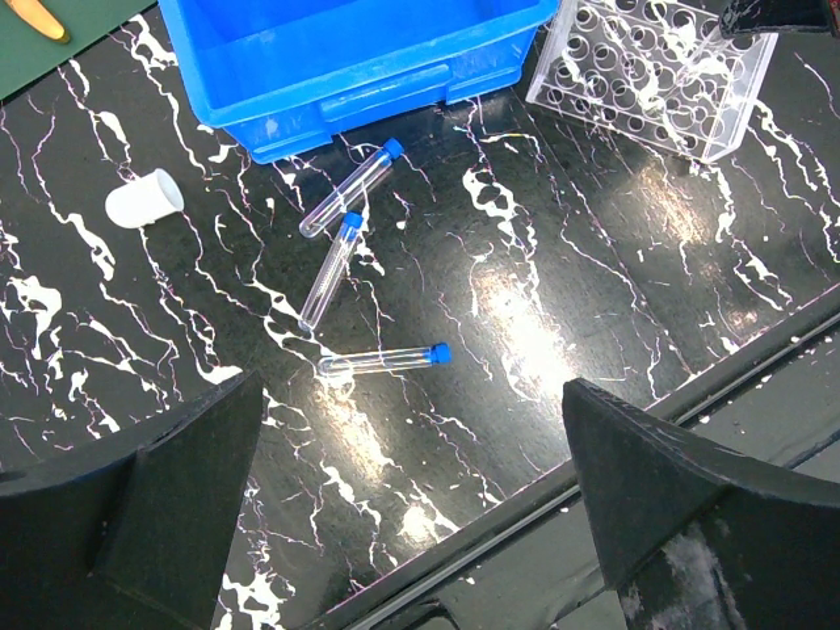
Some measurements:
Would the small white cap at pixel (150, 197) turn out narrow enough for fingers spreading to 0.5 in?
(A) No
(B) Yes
A
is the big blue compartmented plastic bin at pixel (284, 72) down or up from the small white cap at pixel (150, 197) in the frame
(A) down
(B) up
B
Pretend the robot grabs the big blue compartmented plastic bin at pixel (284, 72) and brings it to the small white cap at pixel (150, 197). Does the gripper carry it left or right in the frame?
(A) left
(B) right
A
